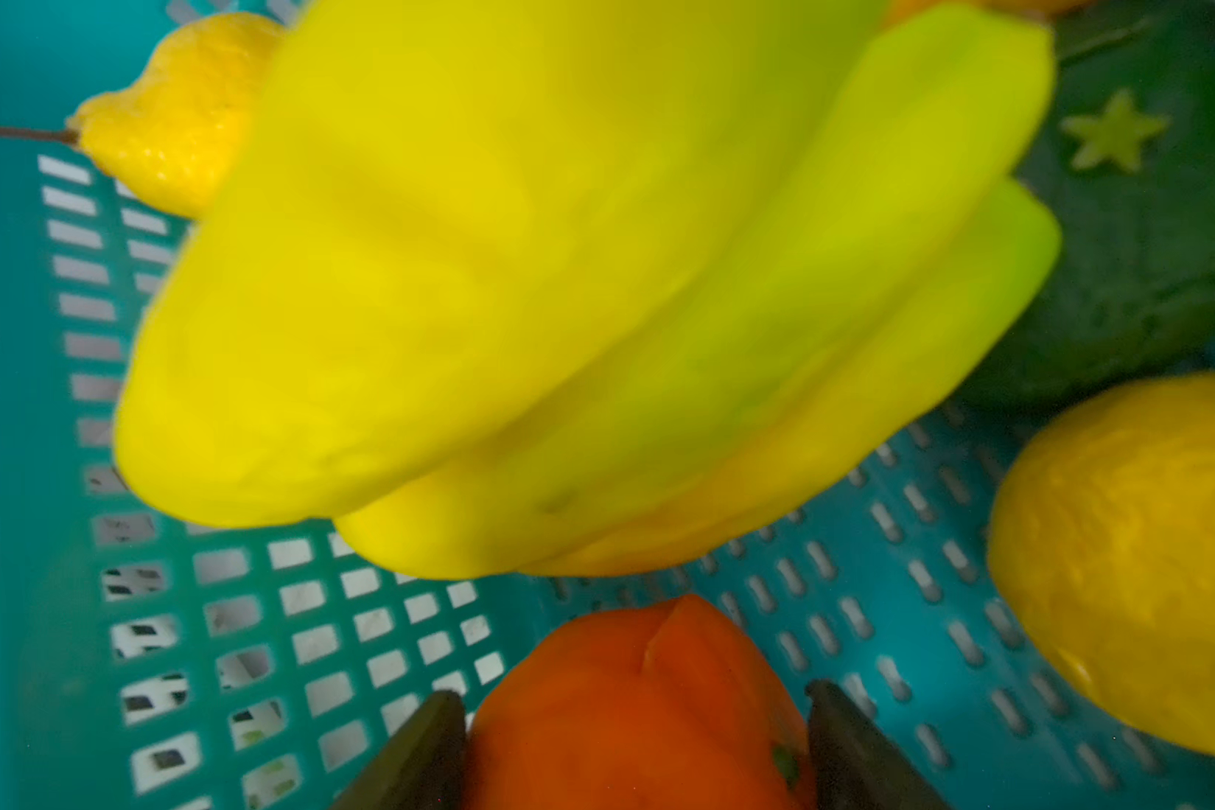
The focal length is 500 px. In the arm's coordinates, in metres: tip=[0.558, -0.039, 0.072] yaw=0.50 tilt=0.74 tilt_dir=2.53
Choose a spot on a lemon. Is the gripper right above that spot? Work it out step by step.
Lemon: pixel (1166, 560)
Spot straight below the gripper: (623, 711)
Gap right in the image ≈ 0.084 m
Gap up in the image ≈ 0.027 m
Image right, in the arm's axes = (cos(yaw), sin(yaw)) = (cos(0.50), sin(0.50)) = (0.878, 0.479)
Image up, in the arm's axes = (-sin(yaw), cos(yaw)) = (-0.479, 0.878)
Move = gap right × image right + gap up × image up = 0.084 × (0.878, 0.479) + 0.027 × (-0.479, 0.878) = (0.061, 0.064) m
Target = tip + move = (0.558, -0.039) + (0.061, 0.064) = (0.619, 0.025) m
Distance to move = √(0.061² + 0.064²) = 0.088 m
Lined up (within 0.02 m)? 0.088 ≥ 0.02, so no
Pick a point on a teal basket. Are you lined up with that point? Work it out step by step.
Teal basket: pixel (178, 674)
Spot straight below the gripper: (623, 711)
Gap right in the image ≈ -0.070 m
Gap up in the image ≈ 0.009 m
Image right, in the arm's axes = (cos(yaw), sin(yaw)) = (cos(0.50), sin(0.50)) = (0.878, 0.479)
Image up, in the arm's axes = (-sin(yaw), cos(yaw)) = (-0.479, 0.878)
Move = gap right × image right + gap up × image up = -0.070 × (0.878, 0.479) + 0.009 × (-0.479, 0.878) = (-0.066, -0.026) m
Target = tip + move = (0.558, -0.039) + (-0.066, -0.026) = (0.492, -0.065) m
Distance to move = √((-0.066)² + (-0.026)²) = 0.071 m
Lined up (within 0.02 m)? 0.071 ≥ 0.02, so no
